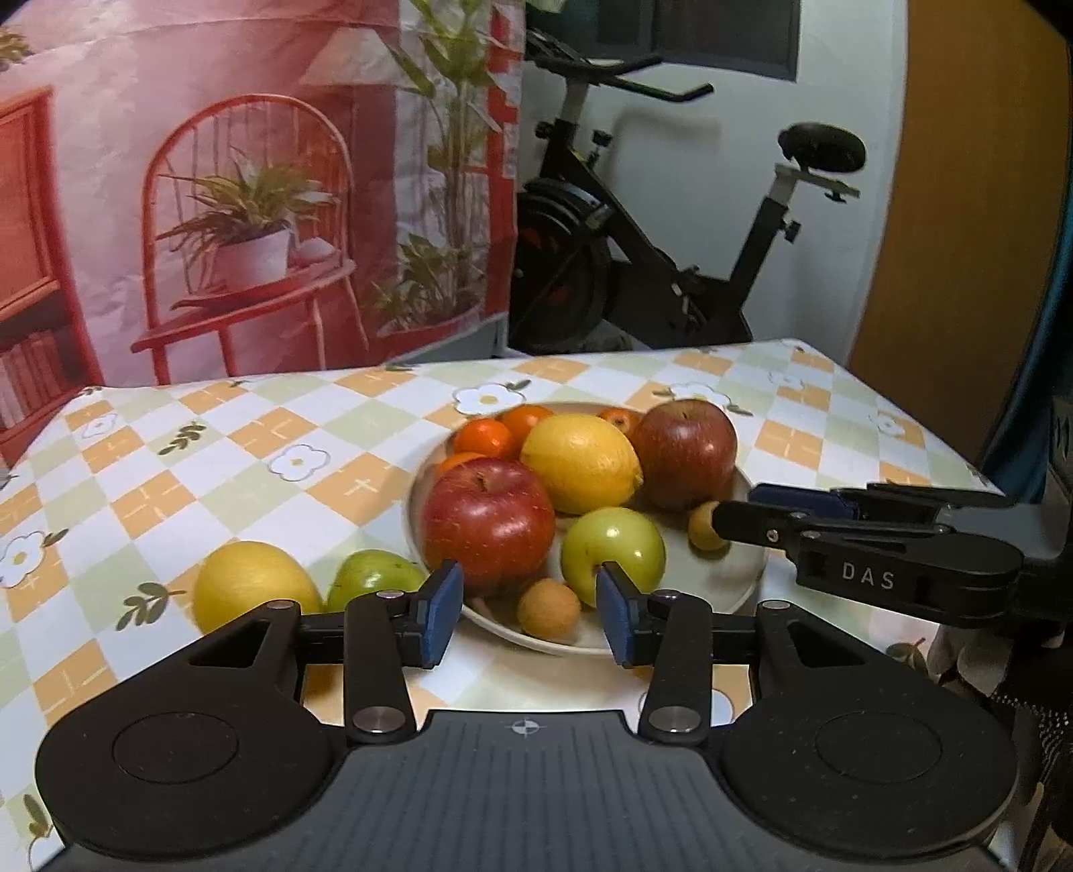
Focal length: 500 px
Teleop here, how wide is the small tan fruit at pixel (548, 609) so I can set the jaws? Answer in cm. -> 2.8 centimeters
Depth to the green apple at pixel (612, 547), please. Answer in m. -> 0.208 meters
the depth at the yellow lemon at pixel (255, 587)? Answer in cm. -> 17.3 centimeters
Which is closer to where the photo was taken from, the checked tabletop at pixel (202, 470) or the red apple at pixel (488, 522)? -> The red apple
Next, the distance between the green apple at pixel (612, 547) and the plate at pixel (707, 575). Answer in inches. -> 2.9 inches
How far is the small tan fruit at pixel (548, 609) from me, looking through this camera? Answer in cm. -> 20.0 centimeters
